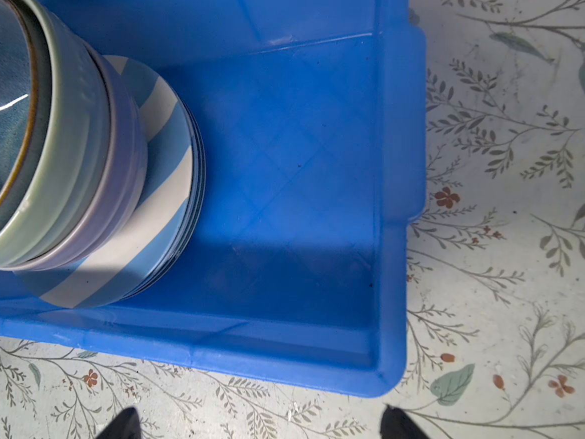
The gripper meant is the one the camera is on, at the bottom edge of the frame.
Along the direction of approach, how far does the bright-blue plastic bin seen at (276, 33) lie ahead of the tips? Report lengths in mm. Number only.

248

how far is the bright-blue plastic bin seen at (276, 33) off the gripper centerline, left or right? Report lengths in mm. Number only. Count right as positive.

14

